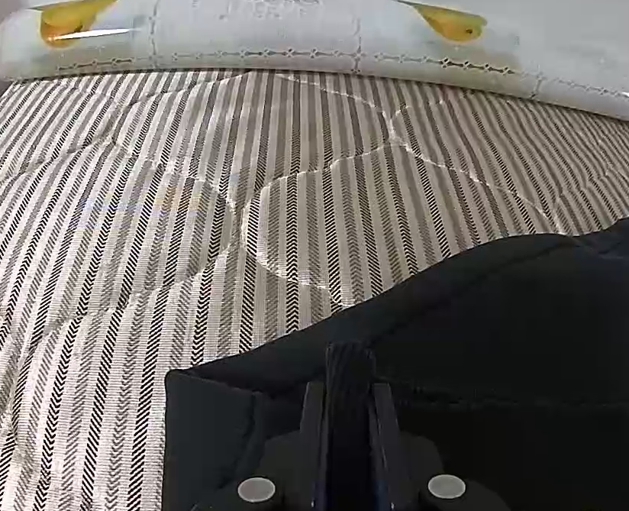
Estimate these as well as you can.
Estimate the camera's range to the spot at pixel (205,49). It's roughly 25.9 cm from the lens.
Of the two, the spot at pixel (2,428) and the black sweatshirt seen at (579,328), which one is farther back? That's the black sweatshirt seen at (579,328).
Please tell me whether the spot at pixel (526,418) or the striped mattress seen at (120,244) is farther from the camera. The striped mattress seen at (120,244).
